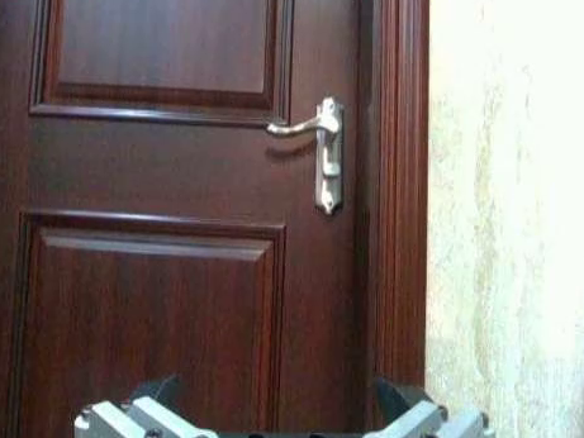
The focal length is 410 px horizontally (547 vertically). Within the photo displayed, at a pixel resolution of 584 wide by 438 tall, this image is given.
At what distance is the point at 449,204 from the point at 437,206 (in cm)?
1.6

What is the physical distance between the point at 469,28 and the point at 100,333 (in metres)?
0.665

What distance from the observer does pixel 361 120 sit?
0.685m

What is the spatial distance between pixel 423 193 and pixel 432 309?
0.121 meters

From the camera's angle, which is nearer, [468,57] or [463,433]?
[463,433]

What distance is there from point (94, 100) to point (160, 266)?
241mm

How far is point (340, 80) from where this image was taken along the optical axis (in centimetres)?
71.9

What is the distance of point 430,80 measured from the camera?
62.5 cm

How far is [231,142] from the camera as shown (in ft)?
2.270

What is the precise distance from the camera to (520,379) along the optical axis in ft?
1.913

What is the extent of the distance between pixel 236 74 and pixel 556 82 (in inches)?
18.91

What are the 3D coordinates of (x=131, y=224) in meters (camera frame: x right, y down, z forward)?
(-0.268, 0.007, 0.663)

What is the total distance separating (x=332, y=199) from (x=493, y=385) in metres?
0.304

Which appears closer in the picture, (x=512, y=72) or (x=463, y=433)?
(x=463, y=433)

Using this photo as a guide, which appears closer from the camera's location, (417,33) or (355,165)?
(417,33)

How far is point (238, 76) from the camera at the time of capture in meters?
0.706

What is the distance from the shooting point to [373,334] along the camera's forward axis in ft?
1.902

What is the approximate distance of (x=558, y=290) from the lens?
601mm

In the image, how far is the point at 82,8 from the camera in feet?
2.289

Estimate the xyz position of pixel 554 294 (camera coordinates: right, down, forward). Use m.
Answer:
(0.360, 0.079, 0.600)

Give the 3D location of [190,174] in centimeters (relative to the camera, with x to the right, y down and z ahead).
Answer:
(-17.1, -5.6, 68.0)

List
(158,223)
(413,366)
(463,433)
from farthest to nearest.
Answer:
1. (158,223)
2. (413,366)
3. (463,433)

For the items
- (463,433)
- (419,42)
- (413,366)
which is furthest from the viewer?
(419,42)
